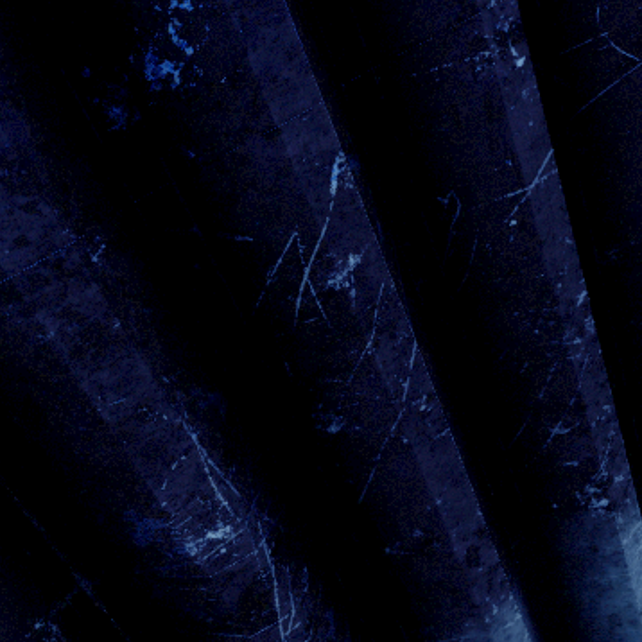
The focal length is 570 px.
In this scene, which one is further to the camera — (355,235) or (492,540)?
(492,540)

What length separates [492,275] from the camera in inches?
56.3

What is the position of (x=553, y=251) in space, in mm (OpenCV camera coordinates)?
(508, -145, 1414)

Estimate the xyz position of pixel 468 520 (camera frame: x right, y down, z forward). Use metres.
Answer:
(0.34, 0.47, 1.37)

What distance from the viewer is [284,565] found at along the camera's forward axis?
1.14 m

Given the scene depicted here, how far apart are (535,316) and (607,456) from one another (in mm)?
479

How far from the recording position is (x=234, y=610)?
3.41ft

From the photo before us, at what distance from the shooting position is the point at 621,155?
1627mm

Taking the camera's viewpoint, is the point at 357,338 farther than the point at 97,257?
Yes

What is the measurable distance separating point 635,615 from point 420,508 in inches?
40.1

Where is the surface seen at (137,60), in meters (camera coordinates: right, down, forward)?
(-0.31, -0.43, 0.97)

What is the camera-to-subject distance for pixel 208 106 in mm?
992

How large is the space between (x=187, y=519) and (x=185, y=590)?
0.18 metres

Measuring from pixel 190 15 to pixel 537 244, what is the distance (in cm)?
88

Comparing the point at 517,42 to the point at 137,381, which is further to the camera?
the point at 517,42

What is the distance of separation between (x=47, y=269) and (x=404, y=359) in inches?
28.0

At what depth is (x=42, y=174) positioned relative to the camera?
0.81 meters

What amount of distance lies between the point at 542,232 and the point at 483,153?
0.74 feet

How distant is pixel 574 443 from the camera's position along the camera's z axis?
160 centimetres

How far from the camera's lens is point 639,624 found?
1.86 m

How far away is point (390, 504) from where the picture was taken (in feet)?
4.33

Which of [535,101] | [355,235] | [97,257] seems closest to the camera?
[97,257]

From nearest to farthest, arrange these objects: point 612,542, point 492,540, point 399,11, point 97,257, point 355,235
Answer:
1. point 97,257
2. point 355,235
3. point 399,11
4. point 492,540
5. point 612,542
